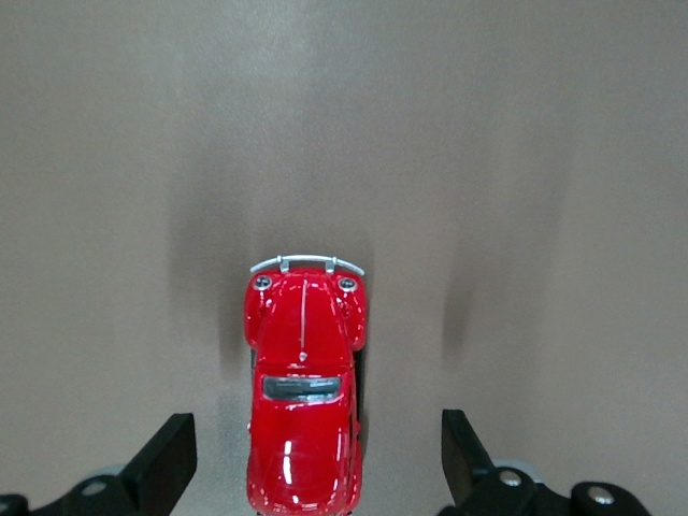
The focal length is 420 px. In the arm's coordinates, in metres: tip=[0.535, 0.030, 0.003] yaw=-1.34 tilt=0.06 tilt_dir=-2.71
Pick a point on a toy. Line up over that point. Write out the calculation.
Toy: at (305, 387)
Where the gripper would land: (321, 420)
Error right in the image ≈ -0.003 m
Error up in the image ≈ 0.021 m
Image right, in the arm's axes = (cos(yaw), sin(yaw)) = (cos(-1.34), sin(-1.34)) = (0.229, -0.973)
Image up, in the arm's axes = (-sin(yaw), cos(yaw)) = (0.973, 0.229)
Move = error right · image right + error up · image up = -0.003 · (0.229, -0.973) + 0.021 · (0.973, 0.229) = (0.020, 0.008) m
Goal = tip + move = (0.535, 0.030) + (0.020, 0.008) = (0.555, 0.038) m
Length of the move = √(0.020² + 0.008²) = 0.022 m
Lined up already (within 0.02 m)? 0.022 ≥ 0.02, so no
